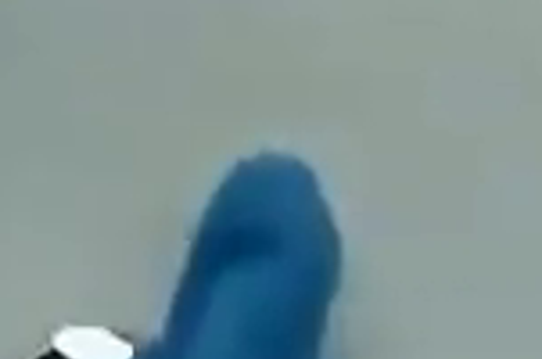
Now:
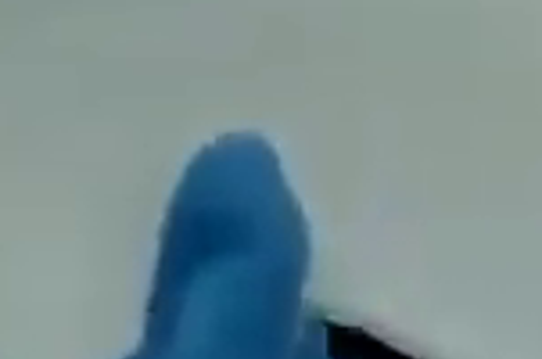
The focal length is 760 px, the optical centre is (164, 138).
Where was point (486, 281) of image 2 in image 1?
hidden
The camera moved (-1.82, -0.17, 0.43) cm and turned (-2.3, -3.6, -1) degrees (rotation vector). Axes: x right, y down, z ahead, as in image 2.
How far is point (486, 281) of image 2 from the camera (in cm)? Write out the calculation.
Same point in image 1: hidden, so can't triangulate
Depth by eye ≈ 14.8 cm
